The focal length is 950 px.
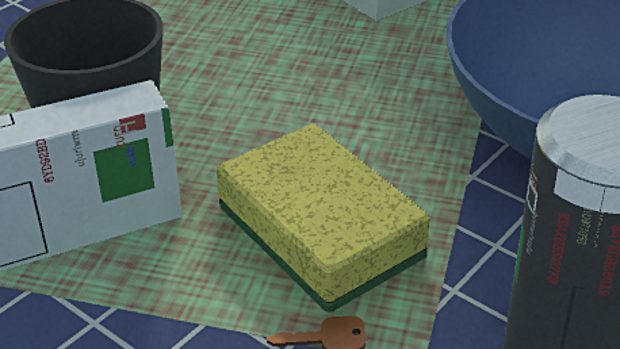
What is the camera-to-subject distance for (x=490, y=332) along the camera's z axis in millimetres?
438

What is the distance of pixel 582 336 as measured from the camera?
0.363 m

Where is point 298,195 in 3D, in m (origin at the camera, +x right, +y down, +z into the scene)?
(-0.005, 0.010, 0.471)

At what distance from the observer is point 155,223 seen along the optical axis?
49.7 cm

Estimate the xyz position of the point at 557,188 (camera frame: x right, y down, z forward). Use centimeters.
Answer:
(8.7, 0.5, 33.0)

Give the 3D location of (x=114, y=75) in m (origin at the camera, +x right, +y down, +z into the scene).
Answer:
(-0.095, -0.049, 0.474)

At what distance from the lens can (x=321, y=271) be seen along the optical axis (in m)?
0.435

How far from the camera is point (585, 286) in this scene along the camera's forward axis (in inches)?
13.64

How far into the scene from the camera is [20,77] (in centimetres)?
48.6

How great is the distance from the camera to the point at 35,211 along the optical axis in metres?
0.463

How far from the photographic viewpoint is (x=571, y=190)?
324 millimetres

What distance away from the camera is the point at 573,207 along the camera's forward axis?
0.328 meters
